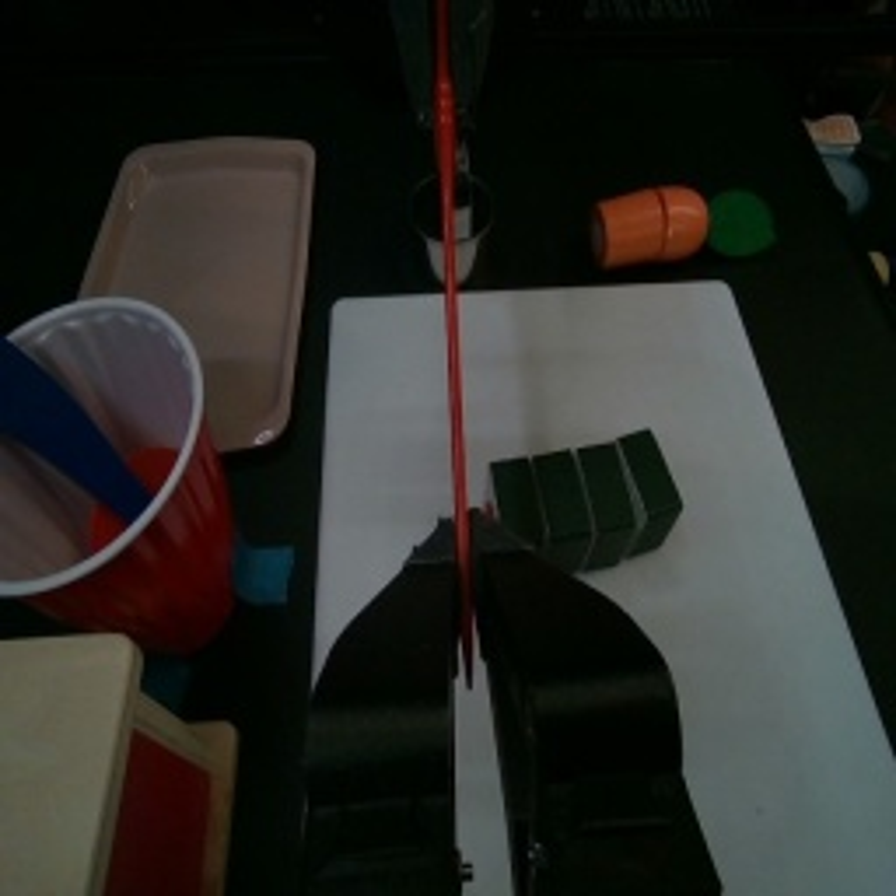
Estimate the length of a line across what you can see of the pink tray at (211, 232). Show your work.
True size ≈ 13.9 cm
Edges: (86, 281), (302, 299)
Size in pixels = sqrt((302 - 86)^2 + (299 - 281)^2) = 217 px
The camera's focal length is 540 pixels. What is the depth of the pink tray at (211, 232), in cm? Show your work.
Depth = focal length * true size / size in pixels = 540 * 13.9 / 217 = 34.6 cm
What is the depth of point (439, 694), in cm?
7.4
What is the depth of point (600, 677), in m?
0.074
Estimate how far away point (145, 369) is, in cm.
23.7
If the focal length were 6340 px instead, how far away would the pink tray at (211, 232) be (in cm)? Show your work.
Depth = focal length * true size / size in pixels = 6340 * 13.9 / 217 = 406.1 cm
